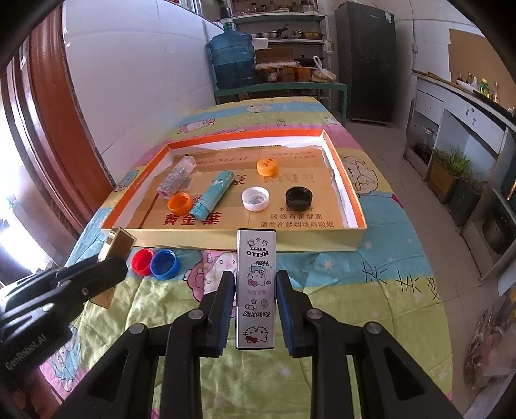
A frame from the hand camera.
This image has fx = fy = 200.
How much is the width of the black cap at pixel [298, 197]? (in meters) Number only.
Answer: 0.030
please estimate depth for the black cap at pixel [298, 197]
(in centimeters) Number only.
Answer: 22.3
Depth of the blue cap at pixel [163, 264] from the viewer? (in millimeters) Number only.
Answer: 189
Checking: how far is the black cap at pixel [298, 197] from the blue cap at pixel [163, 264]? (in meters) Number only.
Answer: 0.166
